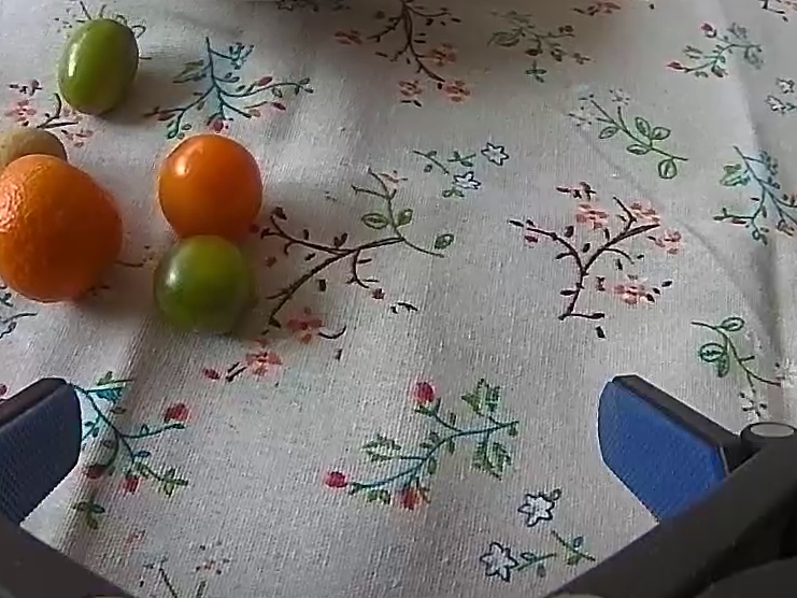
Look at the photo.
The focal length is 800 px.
Question: At which pixel can you see a green tomato, and how far away, in cm? (Use absent if it's out of view.)
Answer: [203, 282], 21 centimetres

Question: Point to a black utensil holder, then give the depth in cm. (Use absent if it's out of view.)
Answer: absent

Question: Find a large orange and give the pixel. (Use absent if it's out of view.)
Answer: [47, 228]

